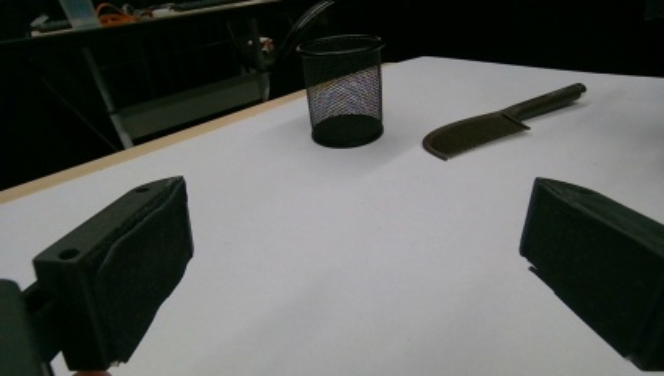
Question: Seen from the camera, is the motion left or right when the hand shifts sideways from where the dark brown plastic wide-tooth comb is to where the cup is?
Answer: Left

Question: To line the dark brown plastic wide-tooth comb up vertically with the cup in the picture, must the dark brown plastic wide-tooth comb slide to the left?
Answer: Yes

